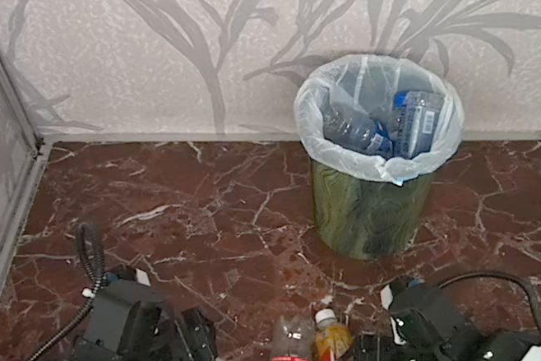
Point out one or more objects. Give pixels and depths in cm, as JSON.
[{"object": "clear ribbed bottle blue cap", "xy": [420, 111], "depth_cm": 91.3}, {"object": "clear crumpled bottle white cap", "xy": [344, 122], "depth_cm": 97.8}, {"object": "orange drink bottle", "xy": [332, 338], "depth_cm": 89.8}, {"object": "white plastic bin liner", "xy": [376, 76], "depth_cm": 98.8}]
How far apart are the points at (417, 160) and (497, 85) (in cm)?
44.7
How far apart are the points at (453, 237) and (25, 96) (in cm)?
86.6
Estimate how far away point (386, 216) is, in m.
0.95
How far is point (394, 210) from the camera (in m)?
0.94
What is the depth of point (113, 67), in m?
1.15
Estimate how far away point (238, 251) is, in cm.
106.8
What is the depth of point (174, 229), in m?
1.10
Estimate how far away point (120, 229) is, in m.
1.10
